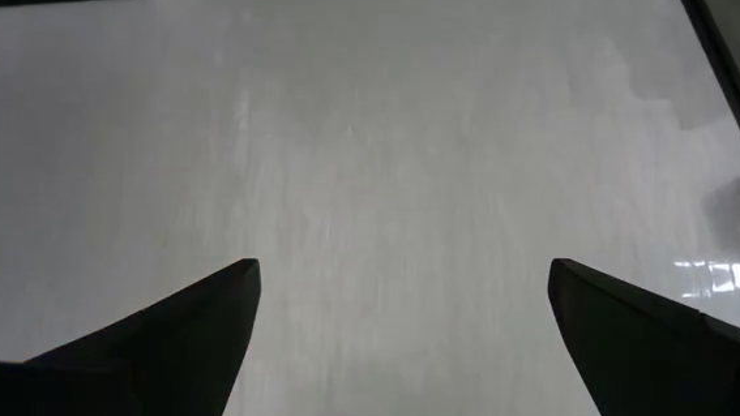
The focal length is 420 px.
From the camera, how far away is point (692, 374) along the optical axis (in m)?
0.066

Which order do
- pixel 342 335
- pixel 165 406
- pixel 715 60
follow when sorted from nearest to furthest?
pixel 165 406 < pixel 342 335 < pixel 715 60

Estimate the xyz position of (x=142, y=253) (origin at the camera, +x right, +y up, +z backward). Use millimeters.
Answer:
(-145, -29, -266)

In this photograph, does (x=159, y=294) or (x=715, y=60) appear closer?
(x=159, y=294)

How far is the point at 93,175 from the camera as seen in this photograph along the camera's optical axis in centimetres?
28.7

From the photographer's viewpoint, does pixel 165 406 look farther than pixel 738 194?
No

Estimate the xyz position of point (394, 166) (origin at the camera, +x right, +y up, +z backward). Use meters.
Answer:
(0.017, 0.029, -0.289)

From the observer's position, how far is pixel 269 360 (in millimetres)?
243

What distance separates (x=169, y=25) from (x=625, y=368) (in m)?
0.381

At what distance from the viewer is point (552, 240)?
0.883 feet

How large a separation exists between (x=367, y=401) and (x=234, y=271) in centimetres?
17.1

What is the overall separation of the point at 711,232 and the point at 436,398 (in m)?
0.205

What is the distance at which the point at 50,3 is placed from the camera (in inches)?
13.70

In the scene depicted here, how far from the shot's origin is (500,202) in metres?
0.279

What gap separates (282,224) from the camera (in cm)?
27.4

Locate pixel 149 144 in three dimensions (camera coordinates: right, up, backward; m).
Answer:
(-0.158, 0.046, -0.297)

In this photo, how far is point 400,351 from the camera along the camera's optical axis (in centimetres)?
24.5

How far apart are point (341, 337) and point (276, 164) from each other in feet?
0.404

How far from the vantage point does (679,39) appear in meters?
0.328

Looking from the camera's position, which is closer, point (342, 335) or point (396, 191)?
point (342, 335)

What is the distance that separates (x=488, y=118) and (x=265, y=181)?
164 millimetres

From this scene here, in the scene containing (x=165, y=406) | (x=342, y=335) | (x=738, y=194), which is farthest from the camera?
(x=738, y=194)

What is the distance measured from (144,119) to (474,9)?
272 mm
